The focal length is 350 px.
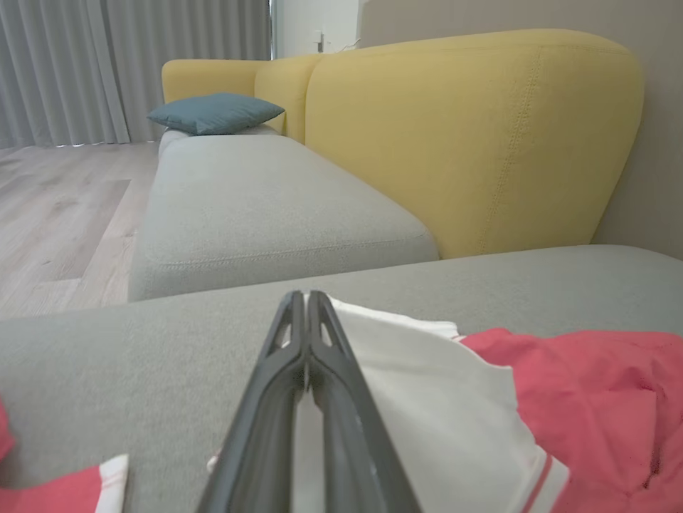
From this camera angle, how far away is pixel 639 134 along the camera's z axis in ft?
2.272

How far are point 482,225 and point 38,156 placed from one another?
3.285 meters

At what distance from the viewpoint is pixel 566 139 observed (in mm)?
597

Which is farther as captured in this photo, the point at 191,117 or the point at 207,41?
the point at 207,41

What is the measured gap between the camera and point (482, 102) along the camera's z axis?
618mm

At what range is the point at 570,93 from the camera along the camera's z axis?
0.569 meters

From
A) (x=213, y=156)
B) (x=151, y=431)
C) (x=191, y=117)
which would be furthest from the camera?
(x=191, y=117)

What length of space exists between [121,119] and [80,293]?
269.2 cm

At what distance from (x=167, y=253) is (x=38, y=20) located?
3426 mm

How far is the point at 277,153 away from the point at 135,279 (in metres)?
0.694

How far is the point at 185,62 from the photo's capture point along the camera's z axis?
7.790 feet

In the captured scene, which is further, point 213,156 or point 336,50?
point 336,50

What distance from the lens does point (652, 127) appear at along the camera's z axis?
2.211 feet

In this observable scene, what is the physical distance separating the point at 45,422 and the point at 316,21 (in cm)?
246.5

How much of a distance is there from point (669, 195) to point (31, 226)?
2025 millimetres

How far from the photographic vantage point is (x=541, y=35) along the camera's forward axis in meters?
0.589

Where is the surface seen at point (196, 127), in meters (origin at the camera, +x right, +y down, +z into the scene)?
(-0.608, -0.539, 1.415)

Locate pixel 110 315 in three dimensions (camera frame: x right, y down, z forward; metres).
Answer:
(-0.240, 0.062, 0.334)

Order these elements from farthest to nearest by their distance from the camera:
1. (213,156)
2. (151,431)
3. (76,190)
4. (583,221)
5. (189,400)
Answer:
1. (76,190)
2. (213,156)
3. (583,221)
4. (189,400)
5. (151,431)

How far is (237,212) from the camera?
627 mm

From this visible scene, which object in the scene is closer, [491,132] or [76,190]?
[491,132]

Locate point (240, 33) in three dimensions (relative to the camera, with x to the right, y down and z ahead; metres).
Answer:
(-0.907, -2.004, 3.080)

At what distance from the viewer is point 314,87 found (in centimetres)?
139.5
